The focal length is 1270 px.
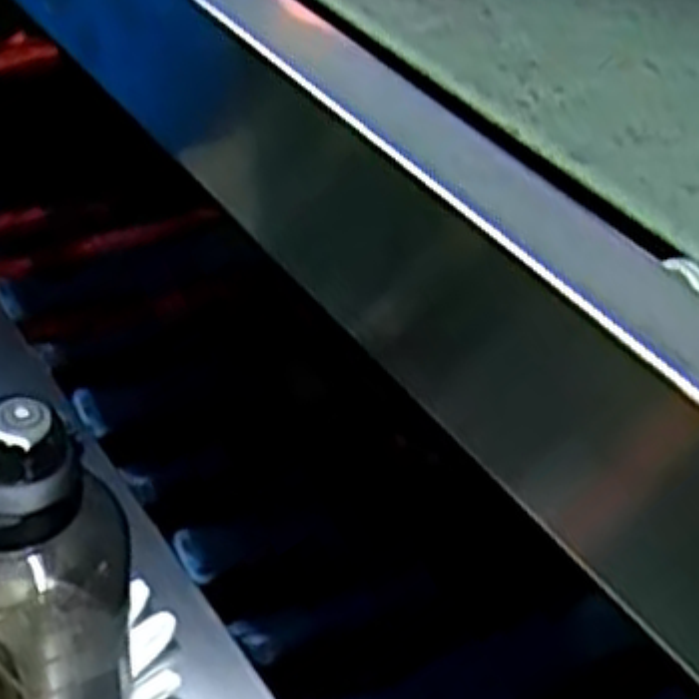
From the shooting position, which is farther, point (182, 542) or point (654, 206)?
point (182, 542)

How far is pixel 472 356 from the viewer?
0.73 meters

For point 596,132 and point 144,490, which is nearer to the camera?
point 596,132

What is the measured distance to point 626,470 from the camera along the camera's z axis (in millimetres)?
746

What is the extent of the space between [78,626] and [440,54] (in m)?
0.39

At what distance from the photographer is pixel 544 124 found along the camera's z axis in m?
0.50

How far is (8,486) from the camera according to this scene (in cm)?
61.6

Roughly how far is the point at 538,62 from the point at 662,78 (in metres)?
0.05

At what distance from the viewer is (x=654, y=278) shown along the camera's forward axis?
1.420ft

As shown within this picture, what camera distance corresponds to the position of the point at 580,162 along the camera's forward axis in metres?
0.48

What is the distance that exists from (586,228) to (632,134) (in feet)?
0.23

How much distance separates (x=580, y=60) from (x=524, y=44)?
2.5 cm

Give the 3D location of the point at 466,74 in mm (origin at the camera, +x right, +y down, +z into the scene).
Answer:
(47, -111, 532)

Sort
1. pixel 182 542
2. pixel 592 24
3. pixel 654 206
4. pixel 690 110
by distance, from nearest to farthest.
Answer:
pixel 654 206 → pixel 690 110 → pixel 592 24 → pixel 182 542

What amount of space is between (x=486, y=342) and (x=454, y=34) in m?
0.21

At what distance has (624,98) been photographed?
20.73 inches

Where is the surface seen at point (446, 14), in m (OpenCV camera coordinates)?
(0.042, -0.146, 0.574)

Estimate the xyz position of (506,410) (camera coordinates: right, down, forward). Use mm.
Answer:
(91, 36, 745)

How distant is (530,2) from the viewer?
23.45 inches

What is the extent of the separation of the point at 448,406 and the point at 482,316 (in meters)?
0.06

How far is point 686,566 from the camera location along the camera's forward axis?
758mm

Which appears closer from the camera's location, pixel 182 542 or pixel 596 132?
pixel 596 132

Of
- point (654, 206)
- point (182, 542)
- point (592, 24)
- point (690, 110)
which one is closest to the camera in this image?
point (654, 206)
